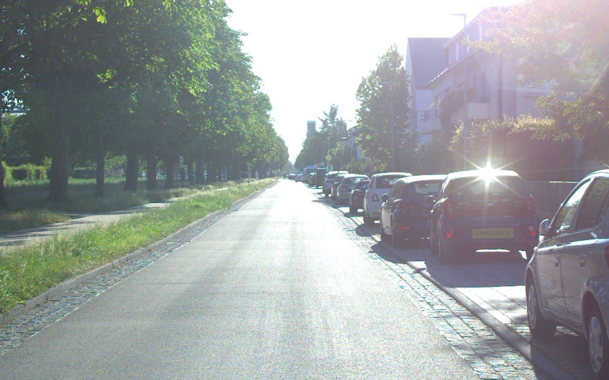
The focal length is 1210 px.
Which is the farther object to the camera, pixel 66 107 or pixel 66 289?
pixel 66 107

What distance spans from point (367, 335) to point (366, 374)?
2.10 m

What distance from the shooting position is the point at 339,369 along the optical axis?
9036 mm

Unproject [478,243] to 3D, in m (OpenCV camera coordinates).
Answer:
(2.73, 0.84, 19.03)

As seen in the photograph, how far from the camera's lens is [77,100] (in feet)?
148

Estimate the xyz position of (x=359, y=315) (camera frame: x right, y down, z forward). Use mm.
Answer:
(563, 1274, 12379)

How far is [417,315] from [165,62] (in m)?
34.4

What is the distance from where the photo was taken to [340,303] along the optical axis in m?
13.5

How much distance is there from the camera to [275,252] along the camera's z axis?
21.8 metres

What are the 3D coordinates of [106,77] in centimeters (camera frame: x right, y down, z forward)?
(-784, -443, 4789)

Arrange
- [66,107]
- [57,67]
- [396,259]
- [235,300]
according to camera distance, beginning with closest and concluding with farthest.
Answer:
[235,300] → [396,259] → [57,67] → [66,107]

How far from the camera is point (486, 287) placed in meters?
15.0

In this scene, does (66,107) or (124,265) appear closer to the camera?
(124,265)

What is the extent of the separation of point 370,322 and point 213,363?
2.83 meters

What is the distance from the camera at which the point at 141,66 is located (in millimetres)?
44437

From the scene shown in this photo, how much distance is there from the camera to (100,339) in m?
10.7

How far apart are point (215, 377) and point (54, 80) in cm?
3590

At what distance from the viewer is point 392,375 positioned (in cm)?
912

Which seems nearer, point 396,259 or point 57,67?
point 396,259

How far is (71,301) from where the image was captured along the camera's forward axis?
1409cm

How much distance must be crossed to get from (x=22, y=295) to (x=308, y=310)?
10.1 feet

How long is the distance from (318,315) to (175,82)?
3994cm

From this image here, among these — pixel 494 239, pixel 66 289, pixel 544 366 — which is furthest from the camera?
pixel 494 239
